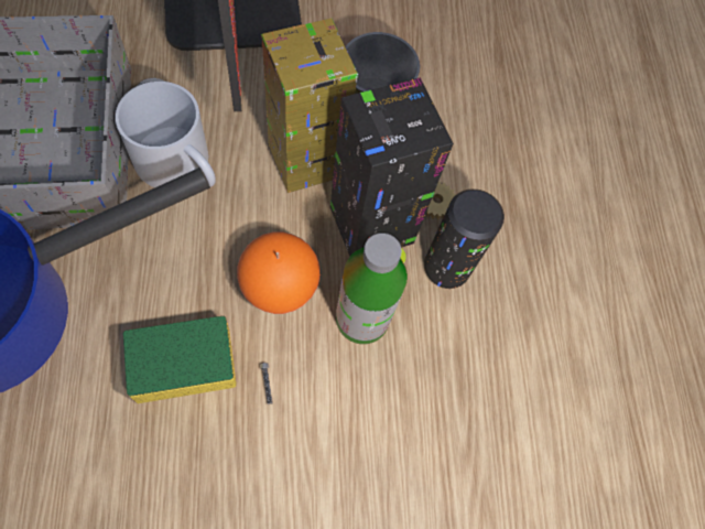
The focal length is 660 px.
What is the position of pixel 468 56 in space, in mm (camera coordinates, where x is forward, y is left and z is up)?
(852, -150, 268)

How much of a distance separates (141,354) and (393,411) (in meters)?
0.252

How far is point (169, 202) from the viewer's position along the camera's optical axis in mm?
612

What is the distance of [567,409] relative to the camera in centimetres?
68.0

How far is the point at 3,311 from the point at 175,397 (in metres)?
0.198

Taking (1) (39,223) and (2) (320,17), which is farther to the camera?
(2) (320,17)

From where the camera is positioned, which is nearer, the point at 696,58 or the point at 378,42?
the point at 378,42

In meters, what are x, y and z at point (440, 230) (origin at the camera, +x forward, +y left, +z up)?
(0.644, -0.085, 0.033)

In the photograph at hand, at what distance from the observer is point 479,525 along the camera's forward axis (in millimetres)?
629

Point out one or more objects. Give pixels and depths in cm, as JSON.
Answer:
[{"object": "box", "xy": [305, 99], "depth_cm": 60.5}, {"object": "mug", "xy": [161, 126], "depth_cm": 76.3}, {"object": "sponge", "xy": [179, 359], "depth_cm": 62.6}, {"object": "bottle", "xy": [370, 290], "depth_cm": 56.6}]

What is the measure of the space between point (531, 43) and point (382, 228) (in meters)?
0.385

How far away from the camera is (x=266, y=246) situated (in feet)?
2.110

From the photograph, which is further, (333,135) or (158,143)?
(158,143)

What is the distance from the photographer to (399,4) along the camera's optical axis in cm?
87.7

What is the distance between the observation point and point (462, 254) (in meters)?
0.634

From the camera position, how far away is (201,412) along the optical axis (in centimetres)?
64.9

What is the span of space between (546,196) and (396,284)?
0.300 m

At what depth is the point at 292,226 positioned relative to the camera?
736 millimetres
